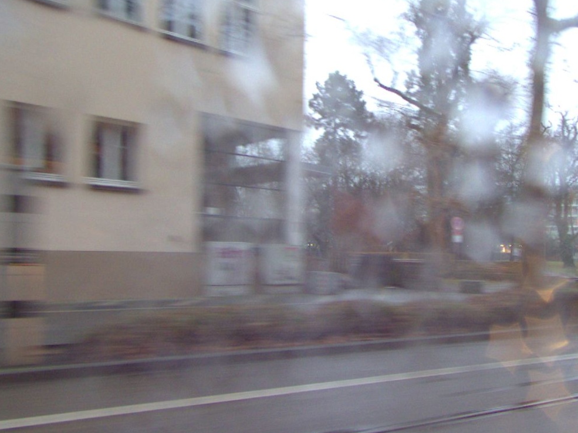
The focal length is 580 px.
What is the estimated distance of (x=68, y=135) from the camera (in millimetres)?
13319

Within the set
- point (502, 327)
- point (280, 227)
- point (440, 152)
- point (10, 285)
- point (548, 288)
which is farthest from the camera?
point (440, 152)

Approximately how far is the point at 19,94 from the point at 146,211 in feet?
11.9

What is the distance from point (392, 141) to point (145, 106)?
883 inches

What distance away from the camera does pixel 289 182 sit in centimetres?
1724

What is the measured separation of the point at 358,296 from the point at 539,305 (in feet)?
13.3

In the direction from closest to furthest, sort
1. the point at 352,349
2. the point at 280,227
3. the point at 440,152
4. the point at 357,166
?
1. the point at 352,349
2. the point at 280,227
3. the point at 440,152
4. the point at 357,166

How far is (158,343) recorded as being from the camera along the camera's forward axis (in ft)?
24.9

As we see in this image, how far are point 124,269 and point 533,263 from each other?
30.3 ft

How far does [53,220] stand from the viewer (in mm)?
13073

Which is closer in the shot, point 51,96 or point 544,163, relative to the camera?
point 544,163

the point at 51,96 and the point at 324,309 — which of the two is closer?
the point at 324,309

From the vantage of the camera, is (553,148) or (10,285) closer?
(10,285)

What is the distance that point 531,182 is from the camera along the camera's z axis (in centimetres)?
1129

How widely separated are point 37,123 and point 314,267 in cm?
801

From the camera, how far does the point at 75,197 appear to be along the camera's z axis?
43.9 feet

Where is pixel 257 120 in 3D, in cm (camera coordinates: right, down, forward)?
(-87, -263, 1694)

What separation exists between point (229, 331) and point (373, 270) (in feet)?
39.4

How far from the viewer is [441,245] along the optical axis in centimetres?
3238

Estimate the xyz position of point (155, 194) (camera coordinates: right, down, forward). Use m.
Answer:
(-3.27, -0.50, 14.59)

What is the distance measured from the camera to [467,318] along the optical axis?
1002 centimetres

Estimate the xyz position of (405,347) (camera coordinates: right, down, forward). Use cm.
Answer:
(191, 207, 927)

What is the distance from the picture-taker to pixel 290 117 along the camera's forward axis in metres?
17.3
